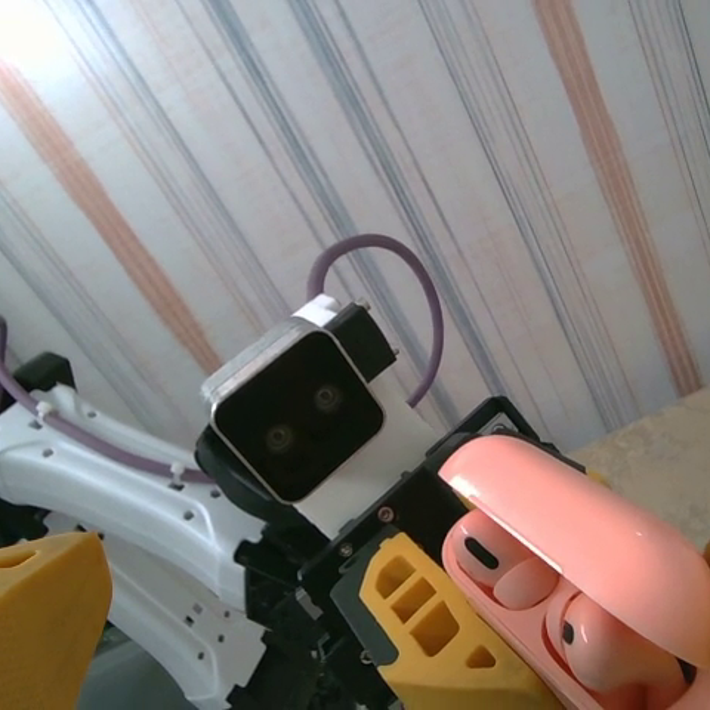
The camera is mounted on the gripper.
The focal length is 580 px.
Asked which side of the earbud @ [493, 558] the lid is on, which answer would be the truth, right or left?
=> right
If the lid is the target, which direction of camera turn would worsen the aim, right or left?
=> left
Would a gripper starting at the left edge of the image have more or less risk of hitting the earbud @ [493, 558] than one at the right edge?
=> less
